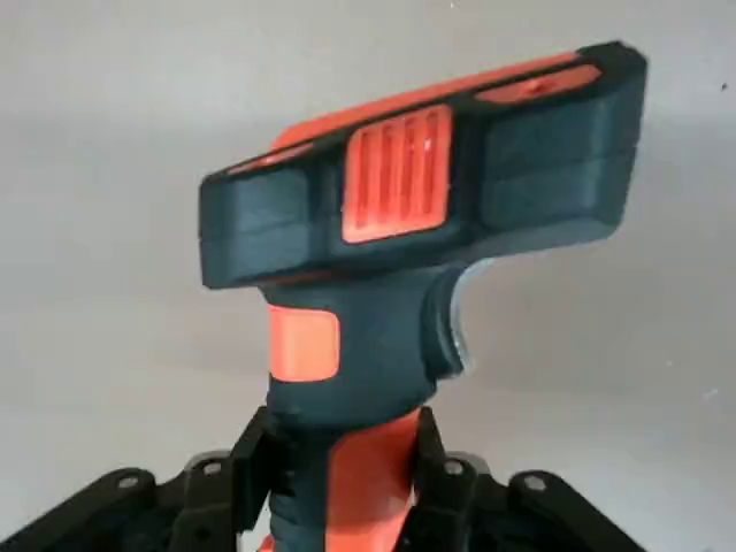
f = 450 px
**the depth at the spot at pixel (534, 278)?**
It's 318 millimeters away.

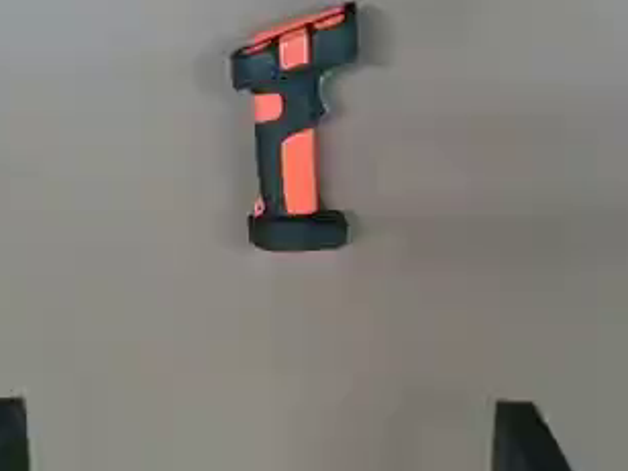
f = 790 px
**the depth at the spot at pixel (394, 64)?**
It's 629 millimeters away.

